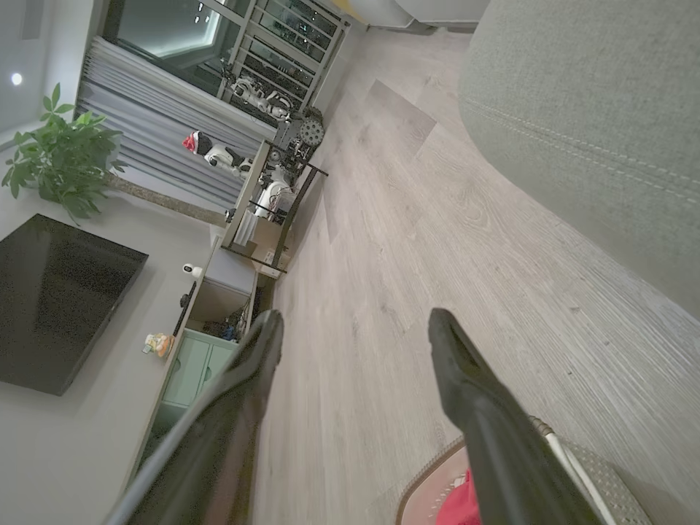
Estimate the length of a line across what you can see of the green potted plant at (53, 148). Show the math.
Physical span: about 85.0 cm
Endpoints: (19, 131), (108, 177)
Apparent span = sqrt((108 - 19)^2 + (177 - 131)^2) = 100 px
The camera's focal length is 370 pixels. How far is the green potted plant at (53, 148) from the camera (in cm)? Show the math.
Distance = focal length * physical span / apparent span = 370 * 85.0 / 100 = 314.5 cm
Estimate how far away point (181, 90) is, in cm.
351.1
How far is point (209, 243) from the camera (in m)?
3.225
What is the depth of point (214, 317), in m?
2.511
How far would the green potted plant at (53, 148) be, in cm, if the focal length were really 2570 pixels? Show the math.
Distance = focal length * physical span / apparent span = 2570 * 85.0 / 100 = 2184.5 cm
